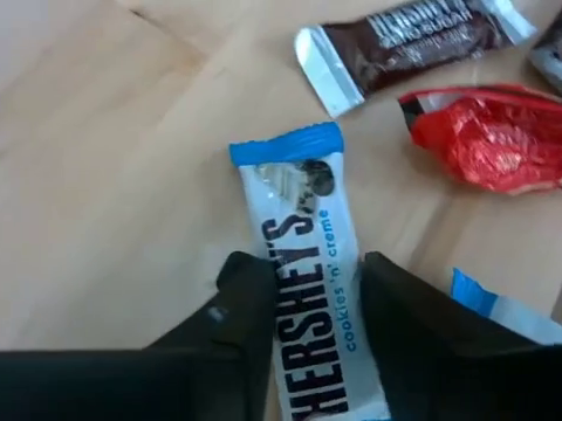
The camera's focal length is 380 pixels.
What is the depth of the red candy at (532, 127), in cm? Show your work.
Real size ≈ 2.4 cm
Edge pixels: (532, 94), (532, 190)
Size in the image = 190 - 94 = 96 px
Depth = focal length * real size / size in the image = 380 * 2.4 / 96 = 9.5 cm
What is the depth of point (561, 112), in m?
0.091
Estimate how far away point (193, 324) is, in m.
0.065
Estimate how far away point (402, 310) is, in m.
0.075
